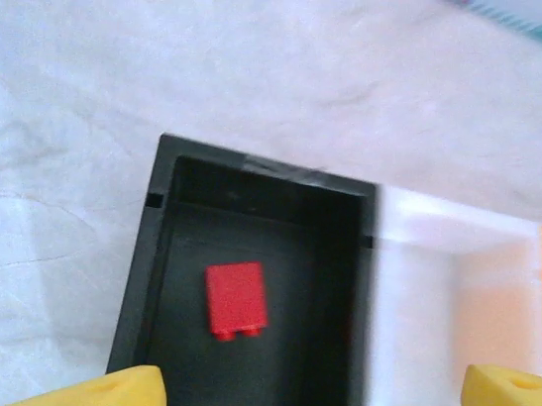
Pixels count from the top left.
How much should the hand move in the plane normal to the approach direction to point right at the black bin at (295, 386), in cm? The sideways and vertical offset from the gripper's axis to the black bin at (295, 386) is 0.9 cm left and 12.8 cm down.
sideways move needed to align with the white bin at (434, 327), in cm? Measured left/right from the fingertips, the white bin at (434, 327) sits 9.6 cm right.
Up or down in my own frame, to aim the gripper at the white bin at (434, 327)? In gripper coordinates, pointing straight at the white bin at (434, 327) requires the gripper to move down.
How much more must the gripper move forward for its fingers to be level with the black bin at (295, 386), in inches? Projected onto the approach axis, the distance from the fingertips to the black bin at (295, 386) comes to 4.7 in.
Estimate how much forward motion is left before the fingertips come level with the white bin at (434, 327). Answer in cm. Ignoring sideways offset, the white bin at (434, 327) is ahead of the fingertips along the gripper's axis by 17.2 cm.
